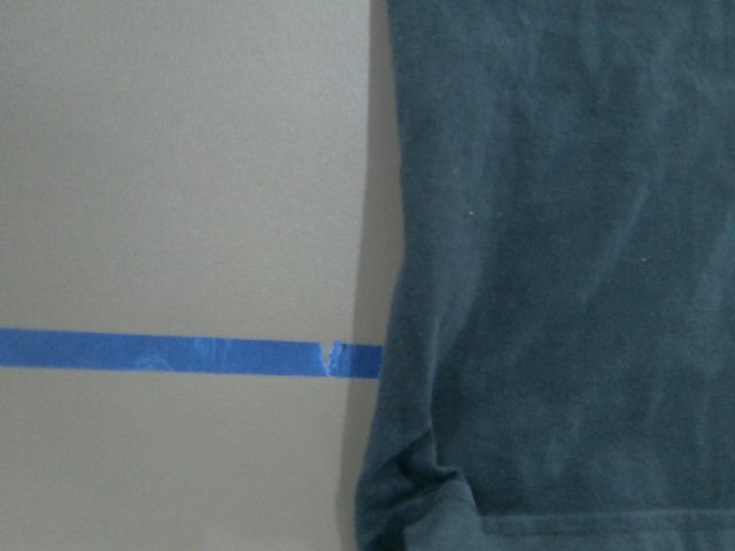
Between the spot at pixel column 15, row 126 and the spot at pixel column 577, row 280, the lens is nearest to the spot at pixel column 15, row 126.
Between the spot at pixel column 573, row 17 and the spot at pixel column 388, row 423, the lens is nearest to the spot at pixel column 388, row 423.
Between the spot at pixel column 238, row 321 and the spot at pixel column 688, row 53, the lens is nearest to the spot at pixel column 238, row 321.
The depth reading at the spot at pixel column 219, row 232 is 15.5cm.
